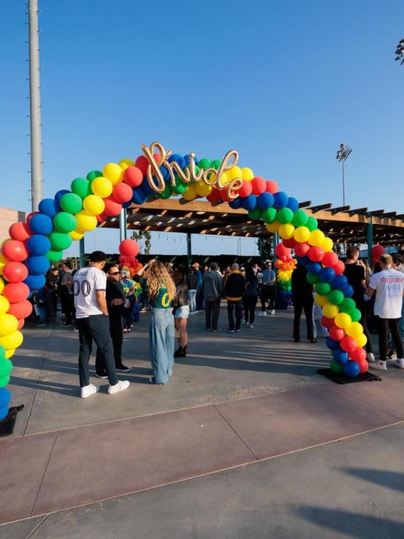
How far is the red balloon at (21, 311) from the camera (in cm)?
387.5
